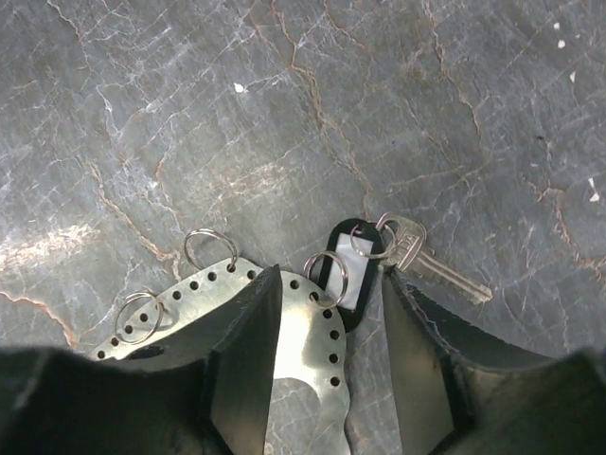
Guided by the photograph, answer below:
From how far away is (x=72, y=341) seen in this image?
0.20m

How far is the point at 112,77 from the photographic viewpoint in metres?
0.20

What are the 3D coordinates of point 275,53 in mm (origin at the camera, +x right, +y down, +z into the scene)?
(-12, -75, 178)

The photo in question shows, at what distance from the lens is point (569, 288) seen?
14.9 centimetres

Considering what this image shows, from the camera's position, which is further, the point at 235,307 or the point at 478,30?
the point at 478,30

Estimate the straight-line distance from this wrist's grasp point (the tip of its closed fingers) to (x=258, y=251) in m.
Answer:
0.04

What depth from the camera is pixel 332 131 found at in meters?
0.17

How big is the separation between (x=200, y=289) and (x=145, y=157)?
0.214 feet

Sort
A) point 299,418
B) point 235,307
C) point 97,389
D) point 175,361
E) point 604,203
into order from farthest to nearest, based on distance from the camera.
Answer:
1. point 299,418
2. point 604,203
3. point 235,307
4. point 175,361
5. point 97,389

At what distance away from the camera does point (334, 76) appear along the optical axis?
0.17 meters

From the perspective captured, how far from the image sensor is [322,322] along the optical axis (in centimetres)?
17.2

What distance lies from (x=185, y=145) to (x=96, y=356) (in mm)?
107

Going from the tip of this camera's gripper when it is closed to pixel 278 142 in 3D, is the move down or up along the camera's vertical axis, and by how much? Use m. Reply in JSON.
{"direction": "up", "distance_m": 0.054}

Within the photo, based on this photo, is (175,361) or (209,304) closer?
(175,361)

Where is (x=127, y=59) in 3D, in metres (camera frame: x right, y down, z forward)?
(-0.081, -0.078, 0.195)

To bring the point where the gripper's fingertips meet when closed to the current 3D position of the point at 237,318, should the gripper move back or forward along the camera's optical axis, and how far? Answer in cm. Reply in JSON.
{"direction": "back", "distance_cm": 5.3}

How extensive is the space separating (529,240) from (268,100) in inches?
4.80

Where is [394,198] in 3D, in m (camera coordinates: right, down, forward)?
(0.038, -0.012, 0.165)

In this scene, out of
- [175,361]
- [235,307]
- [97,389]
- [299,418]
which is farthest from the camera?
[299,418]

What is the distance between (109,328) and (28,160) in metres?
0.09

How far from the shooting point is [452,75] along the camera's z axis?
0.524 ft

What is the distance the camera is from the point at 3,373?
0.04 m

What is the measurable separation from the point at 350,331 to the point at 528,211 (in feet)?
0.28

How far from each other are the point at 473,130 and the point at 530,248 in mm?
52

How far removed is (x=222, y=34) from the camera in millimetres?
184

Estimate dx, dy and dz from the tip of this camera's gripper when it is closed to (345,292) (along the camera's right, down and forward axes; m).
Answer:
(0.007, 0.010, 0.020)
